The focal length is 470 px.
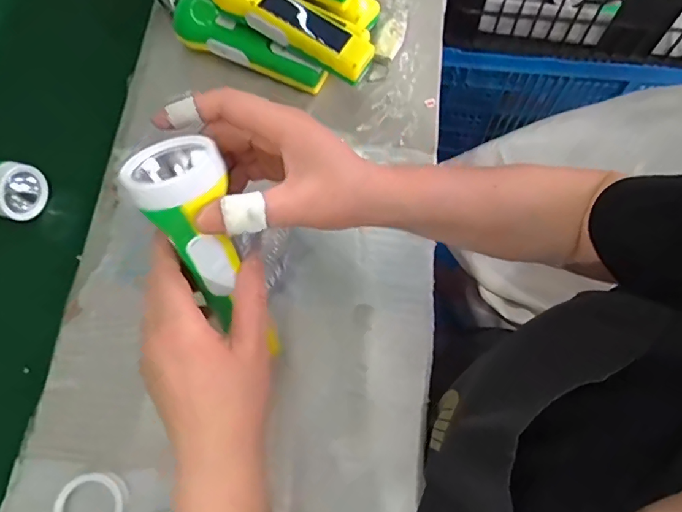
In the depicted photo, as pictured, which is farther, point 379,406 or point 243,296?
point 379,406

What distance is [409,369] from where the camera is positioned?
1.353ft

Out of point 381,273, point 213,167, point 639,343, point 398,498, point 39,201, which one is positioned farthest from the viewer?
point 39,201

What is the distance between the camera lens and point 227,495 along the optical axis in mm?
259

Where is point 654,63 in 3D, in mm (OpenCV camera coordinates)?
(512, -313, 746)

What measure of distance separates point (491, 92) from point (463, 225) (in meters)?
0.598

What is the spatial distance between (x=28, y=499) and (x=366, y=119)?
1.514ft

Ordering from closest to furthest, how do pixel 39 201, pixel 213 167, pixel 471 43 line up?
pixel 213 167 → pixel 39 201 → pixel 471 43

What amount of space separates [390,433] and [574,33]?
0.693 metres

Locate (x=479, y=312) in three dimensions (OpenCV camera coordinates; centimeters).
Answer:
(21.7, 8.9, 70.7)

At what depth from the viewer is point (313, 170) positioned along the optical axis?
0.931ft

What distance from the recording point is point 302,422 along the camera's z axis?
0.398 m

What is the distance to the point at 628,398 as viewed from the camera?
0.694 feet

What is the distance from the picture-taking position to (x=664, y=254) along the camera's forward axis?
0.862ft

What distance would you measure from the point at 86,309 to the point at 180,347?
0.781ft

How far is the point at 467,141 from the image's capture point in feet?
3.191

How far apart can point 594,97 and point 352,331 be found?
26.59 inches

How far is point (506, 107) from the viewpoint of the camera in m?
0.876

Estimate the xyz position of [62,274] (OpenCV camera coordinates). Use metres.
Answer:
(-0.299, 0.022, 0.522)

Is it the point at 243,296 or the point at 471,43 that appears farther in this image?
the point at 471,43

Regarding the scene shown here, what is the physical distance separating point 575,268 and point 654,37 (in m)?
0.570

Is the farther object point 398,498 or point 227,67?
point 227,67

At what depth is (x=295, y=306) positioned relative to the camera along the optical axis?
1.435ft
